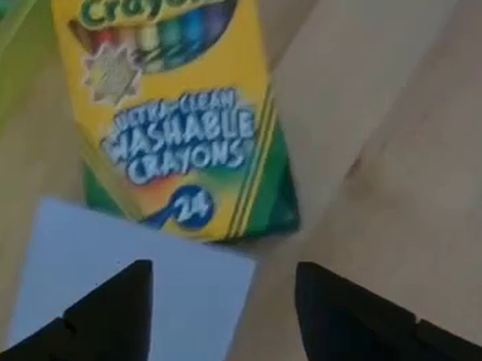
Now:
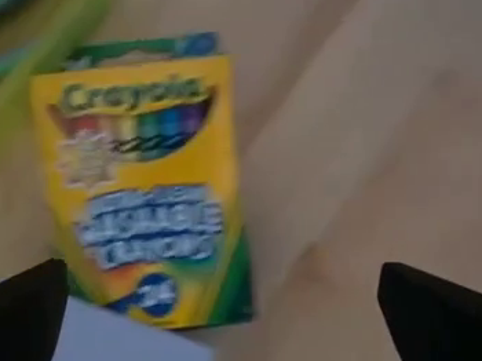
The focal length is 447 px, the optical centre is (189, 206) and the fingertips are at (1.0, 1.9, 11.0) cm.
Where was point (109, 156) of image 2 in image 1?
[133, 68]
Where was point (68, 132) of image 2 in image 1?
[90, 48]
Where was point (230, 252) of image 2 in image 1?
[264, 156]
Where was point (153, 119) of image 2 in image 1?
[175, 24]
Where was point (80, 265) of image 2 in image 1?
[113, 182]
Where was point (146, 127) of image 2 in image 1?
[168, 34]
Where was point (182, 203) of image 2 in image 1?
[211, 110]
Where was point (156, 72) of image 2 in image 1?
out of view
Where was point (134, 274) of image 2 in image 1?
[167, 188]
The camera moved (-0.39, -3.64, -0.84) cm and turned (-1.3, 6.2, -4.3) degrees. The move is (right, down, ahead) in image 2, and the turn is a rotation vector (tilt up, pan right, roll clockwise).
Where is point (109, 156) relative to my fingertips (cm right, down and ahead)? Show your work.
Match in image 1: (133, 68)
Lens distortion: small
Without the rotation = (133, 68) rotated by (1.3, -6.2, 4.3) degrees = (94, 48)
Disparity in y = 48 - 156 = -108 px
Pixels from centre = 48 - 206 = -158 px
Depth = (focal length * move down - pixels from centre * move ahead) / disparity = (447 * (-3.64) - (-158) * (-0.84)) / (-108) = (-1627.08 - 132.72) / (-108) = -1759.8 / (-108) = 16.3 cm
Right of the camera = (x - centre x) * depth / focal length = (109 - 189) * 16.3 / 447 = -2.9 cm
Down from the camera = (y - centre y) * depth / focal length = (156 - 206) * 16.3 / 447 = -1.8 cm
From the fingertips = (right, down, depth) - fingertips = (-2.9, -1.8, 16.3) - (1.0, 1.9, 11.0) = (-3.9, -3.7, 5.3) cm
Between the fingers? no
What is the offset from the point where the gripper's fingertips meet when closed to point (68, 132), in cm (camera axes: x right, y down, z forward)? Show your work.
Match in image 1: (90, 48)
Lens distortion: small
Without the rotation = (90, 48) rotated by (1.3, -6.2, 4.3) degrees = (50, 23)
Disparity in y = 23 - 132 = -109 px
Pixels from centre = 23 - 206 = -183 px
Depth = (focal length * move down - pixels from centre * move ahead) / disparity = (447 * (-3.64) - (-183) * (-0.84)) / (-109) = (-1627.08 - 153.72) / (-109) = -1780.8 / (-109) = 16.3 cm
Right of the camera = (x - centre x) * depth / focal length = (68 - 189) * 16.3 / 447 = -4.4 cm
Down from the camera = (y - centre y) * depth / focal length = (132 - 206) * 16.3 / 447 = -2.7 cm
From the fingertips = (right, down, depth) - fingertips = (-4.4, -2.7, 16.3) - (1.0, 1.9, 11.0) = (-5.4, -4.6, 5.3) cm
Between the fingers? no
